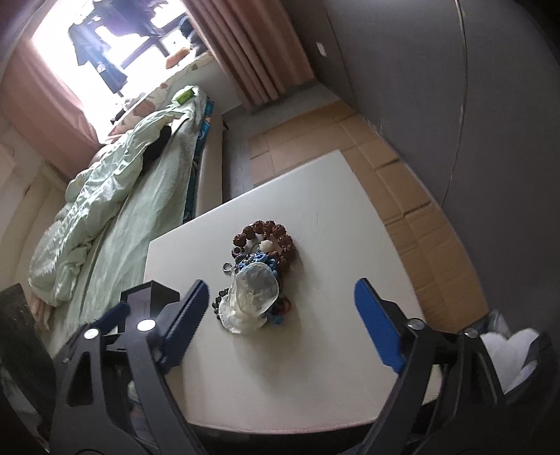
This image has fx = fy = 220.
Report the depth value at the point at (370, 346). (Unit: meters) Estimated at 0.177 m.
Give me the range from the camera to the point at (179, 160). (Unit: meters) It's 0.705 m away.
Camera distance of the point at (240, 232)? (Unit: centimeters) 33.2 cm or so.
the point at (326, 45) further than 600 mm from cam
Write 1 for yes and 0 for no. 1
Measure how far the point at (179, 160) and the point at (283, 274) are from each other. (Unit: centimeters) Looks like 64.9 cm.
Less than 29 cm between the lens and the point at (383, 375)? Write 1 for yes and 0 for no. 1
